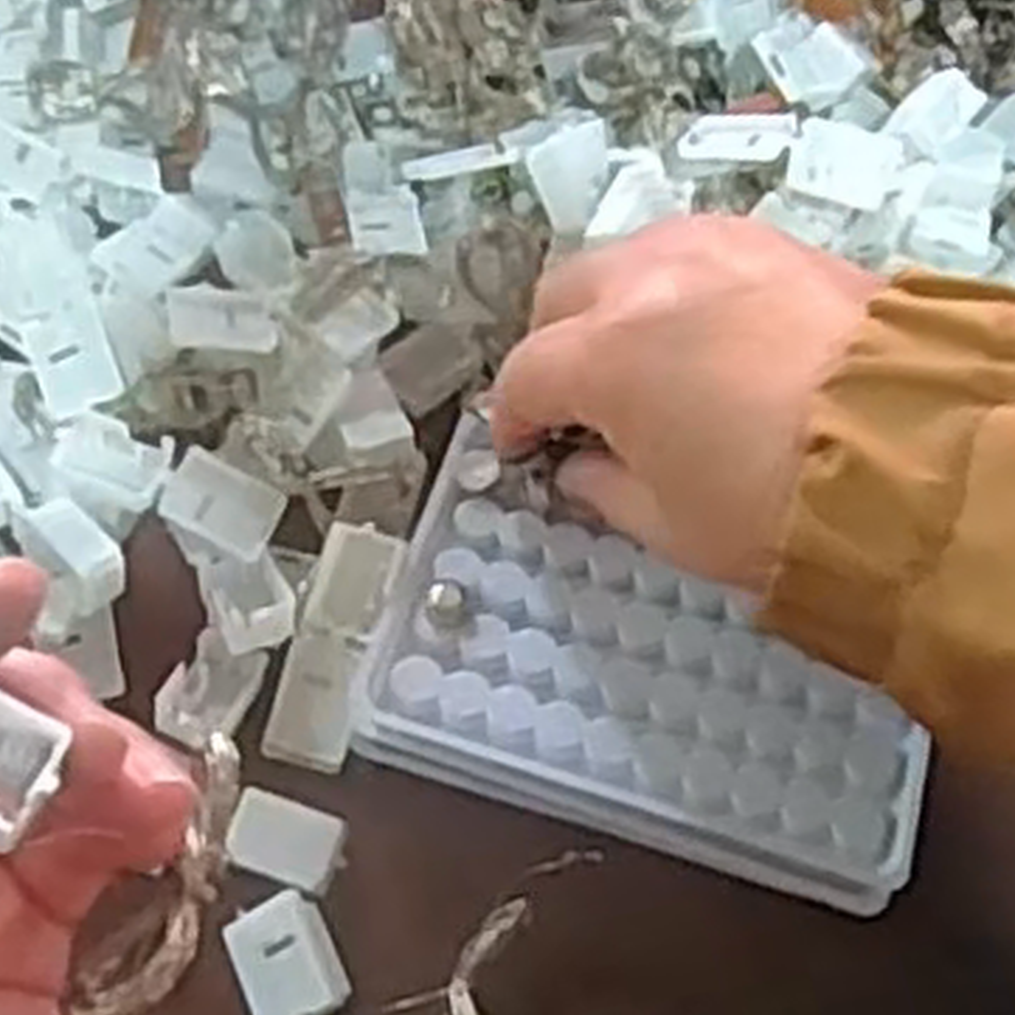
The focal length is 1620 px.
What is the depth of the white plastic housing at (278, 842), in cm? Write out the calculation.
Edges: (230, 820), (341, 862)
True size ≈ 2.7 cm
Size in pixels = √((341 - 230)² + (862 - 820)²) = 119 px
Depth = focal length × true size / size in pixels = 1620 × 2.7 / 119 = 36.8 cm
